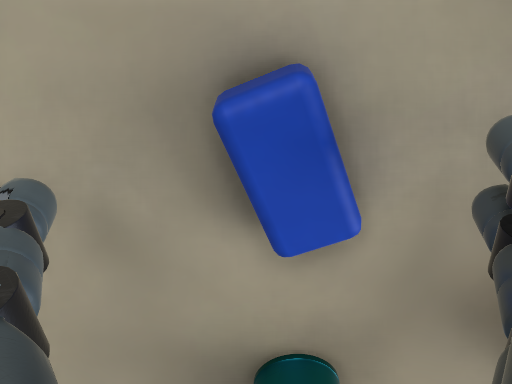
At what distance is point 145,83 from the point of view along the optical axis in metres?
0.142

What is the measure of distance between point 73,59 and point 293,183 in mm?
85

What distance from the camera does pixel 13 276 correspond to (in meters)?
0.083

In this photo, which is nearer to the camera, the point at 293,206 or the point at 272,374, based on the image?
the point at 293,206

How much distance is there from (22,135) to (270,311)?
5.06 inches

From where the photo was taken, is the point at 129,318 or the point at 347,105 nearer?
the point at 347,105

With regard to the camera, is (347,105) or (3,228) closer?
(3,228)

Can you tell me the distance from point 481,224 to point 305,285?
8.5cm

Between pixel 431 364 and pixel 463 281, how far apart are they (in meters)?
0.056

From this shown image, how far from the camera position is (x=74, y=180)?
0.527 ft

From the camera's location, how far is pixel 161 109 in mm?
147

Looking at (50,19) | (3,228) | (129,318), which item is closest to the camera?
(3,228)

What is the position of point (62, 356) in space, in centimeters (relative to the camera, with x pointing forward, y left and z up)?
(21.0, 9.9, -8.4)

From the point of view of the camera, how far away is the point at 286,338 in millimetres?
203

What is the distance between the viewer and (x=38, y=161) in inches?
6.17

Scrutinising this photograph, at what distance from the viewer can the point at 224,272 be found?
0.600 ft

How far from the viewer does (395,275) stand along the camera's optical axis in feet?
0.602

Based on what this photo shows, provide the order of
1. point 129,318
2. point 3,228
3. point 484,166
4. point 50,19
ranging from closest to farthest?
point 3,228 → point 50,19 → point 484,166 → point 129,318

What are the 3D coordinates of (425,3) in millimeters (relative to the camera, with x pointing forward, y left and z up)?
(130, -54, 60)

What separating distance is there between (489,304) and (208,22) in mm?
175

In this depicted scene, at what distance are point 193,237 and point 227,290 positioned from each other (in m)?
0.032

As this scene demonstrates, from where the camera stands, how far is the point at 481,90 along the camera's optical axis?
0.469ft

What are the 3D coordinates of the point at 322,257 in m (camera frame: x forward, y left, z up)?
(0.179, -0.029, -0.029)
